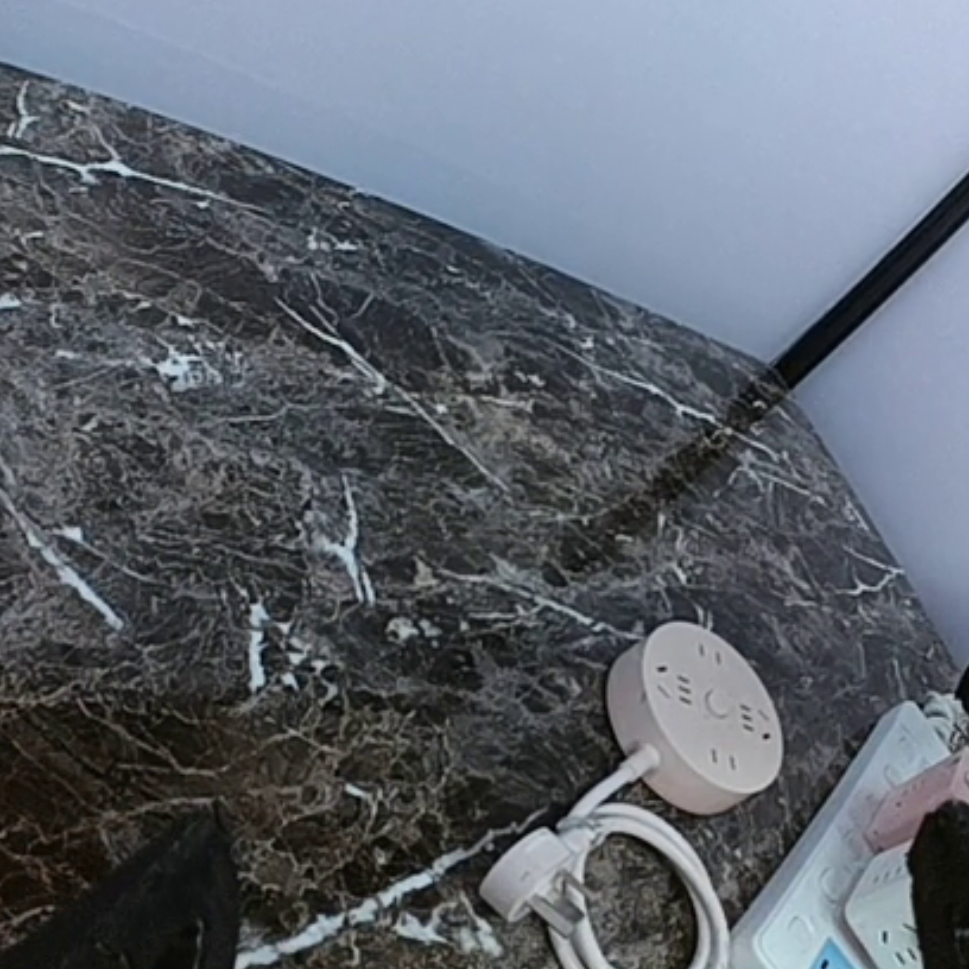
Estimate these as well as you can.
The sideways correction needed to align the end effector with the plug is 1.6 cm to the left.
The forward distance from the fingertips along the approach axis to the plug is 10.9 cm.
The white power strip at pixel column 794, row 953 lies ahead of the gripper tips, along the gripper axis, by 12.1 cm.
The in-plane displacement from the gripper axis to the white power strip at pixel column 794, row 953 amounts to 9.7 cm to the right and 24.4 cm down.
